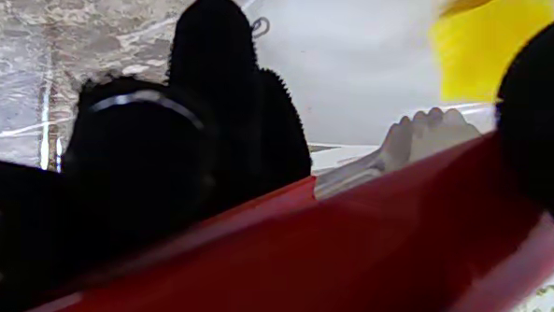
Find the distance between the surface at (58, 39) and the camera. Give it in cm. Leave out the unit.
21.7

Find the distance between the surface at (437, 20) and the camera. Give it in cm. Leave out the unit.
21.6

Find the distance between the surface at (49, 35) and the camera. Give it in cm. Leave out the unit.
21.3

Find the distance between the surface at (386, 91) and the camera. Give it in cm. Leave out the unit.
28.7

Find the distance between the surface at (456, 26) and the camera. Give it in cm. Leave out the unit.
20.4

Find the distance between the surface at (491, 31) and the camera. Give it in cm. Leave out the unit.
19.6

